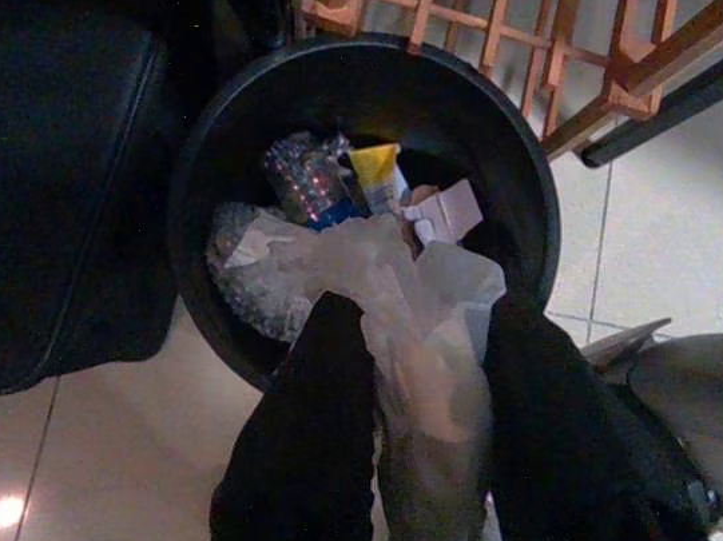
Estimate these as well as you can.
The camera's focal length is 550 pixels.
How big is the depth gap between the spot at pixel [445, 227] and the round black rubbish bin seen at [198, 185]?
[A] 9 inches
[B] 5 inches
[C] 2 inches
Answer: [B] 5 inches
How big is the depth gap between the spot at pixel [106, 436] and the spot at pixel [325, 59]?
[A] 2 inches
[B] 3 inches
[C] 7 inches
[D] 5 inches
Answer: [D] 5 inches
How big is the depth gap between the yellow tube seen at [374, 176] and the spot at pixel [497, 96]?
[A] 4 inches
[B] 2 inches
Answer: [A] 4 inches
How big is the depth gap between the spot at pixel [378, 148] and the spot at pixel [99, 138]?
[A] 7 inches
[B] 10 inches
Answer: [A] 7 inches
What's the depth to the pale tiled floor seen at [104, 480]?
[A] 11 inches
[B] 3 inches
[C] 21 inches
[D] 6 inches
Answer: [C] 21 inches
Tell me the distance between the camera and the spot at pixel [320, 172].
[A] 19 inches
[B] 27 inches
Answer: [A] 19 inches
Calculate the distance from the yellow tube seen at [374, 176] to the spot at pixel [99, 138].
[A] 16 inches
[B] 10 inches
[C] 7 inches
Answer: [B] 10 inches
